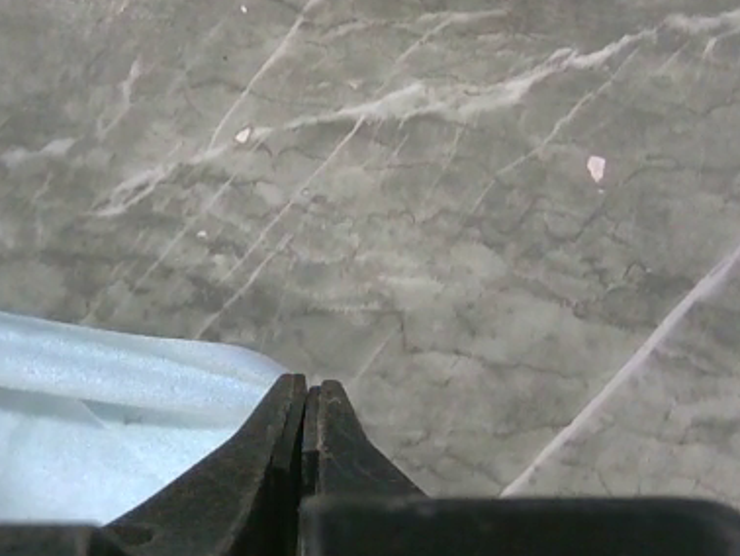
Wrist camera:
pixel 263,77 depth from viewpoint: 17.8 cm
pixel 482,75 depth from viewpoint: 17.3 cm
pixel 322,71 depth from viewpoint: 17.6 cm
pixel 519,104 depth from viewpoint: 17.2 cm
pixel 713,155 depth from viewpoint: 16.7 cm
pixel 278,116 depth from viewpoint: 17.7 cm
